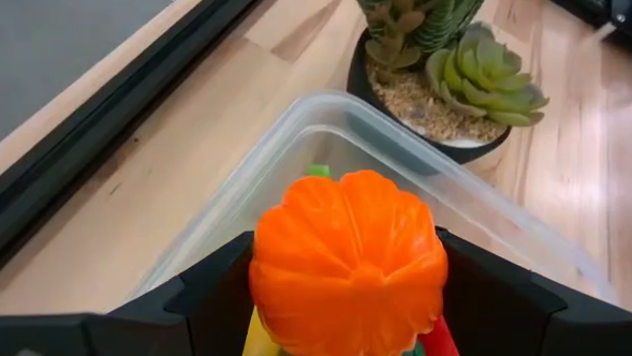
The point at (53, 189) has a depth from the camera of 0.155 metres.
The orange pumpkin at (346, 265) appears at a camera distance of 0.077 metres.
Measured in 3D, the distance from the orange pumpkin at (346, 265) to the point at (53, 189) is 0.150 metres.
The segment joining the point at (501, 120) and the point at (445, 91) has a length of 0.035 metres.
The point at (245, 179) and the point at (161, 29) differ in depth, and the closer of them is the point at (245, 179).
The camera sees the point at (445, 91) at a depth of 0.179 metres.
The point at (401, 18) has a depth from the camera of 0.167 metres.
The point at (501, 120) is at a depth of 0.184 metres.
